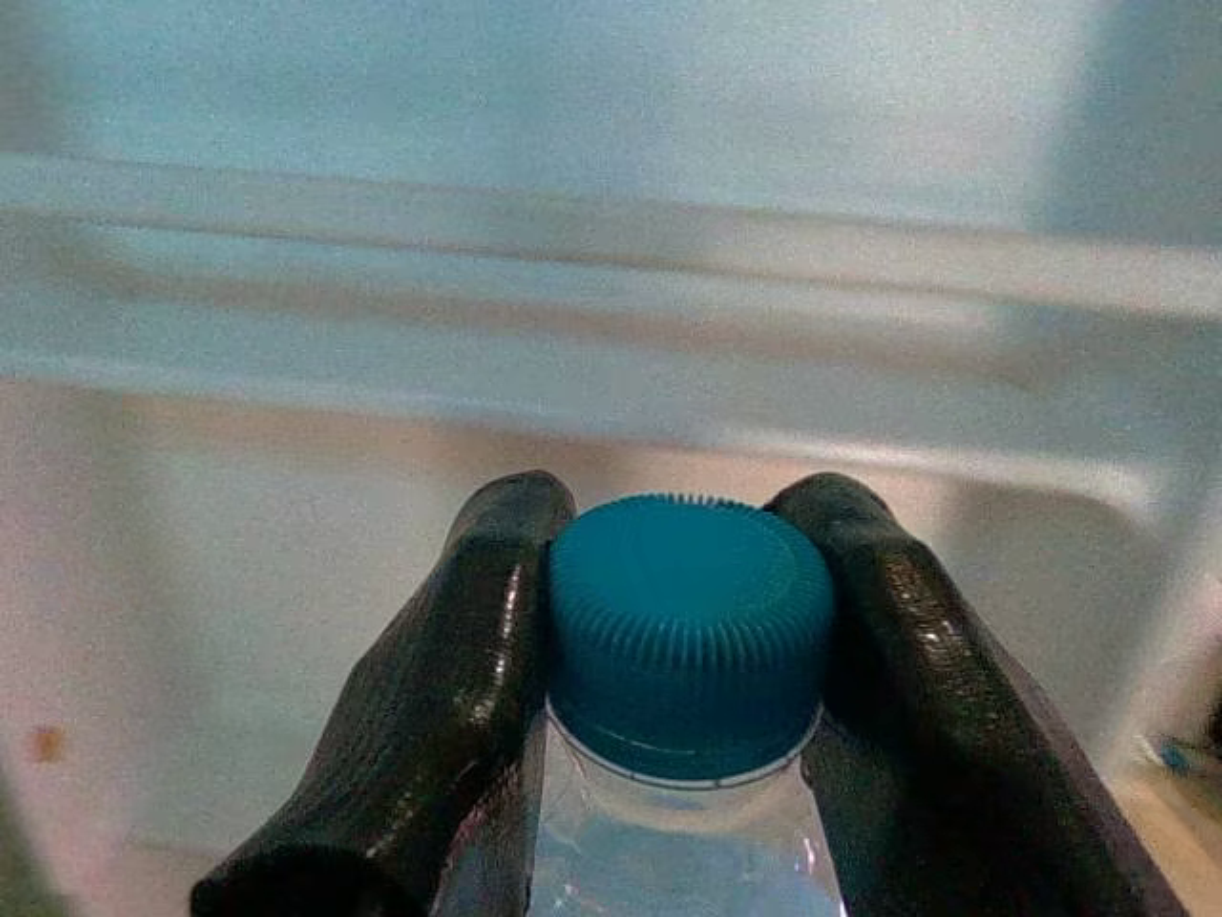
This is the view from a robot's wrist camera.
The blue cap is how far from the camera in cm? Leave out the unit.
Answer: 7.0
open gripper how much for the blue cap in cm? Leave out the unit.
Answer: 2.5
